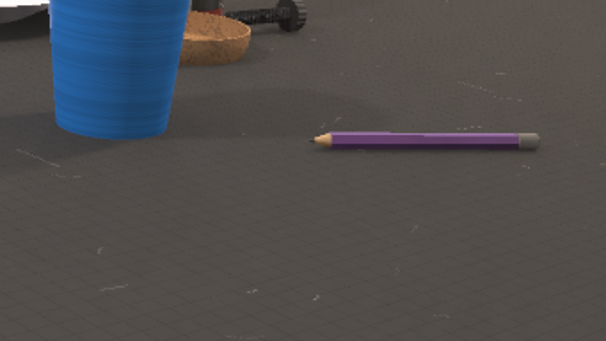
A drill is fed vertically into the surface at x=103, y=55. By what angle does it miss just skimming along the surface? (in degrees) 6
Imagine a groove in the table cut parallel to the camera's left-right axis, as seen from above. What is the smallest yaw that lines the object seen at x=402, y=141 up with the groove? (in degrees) 18
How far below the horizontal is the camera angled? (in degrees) 17
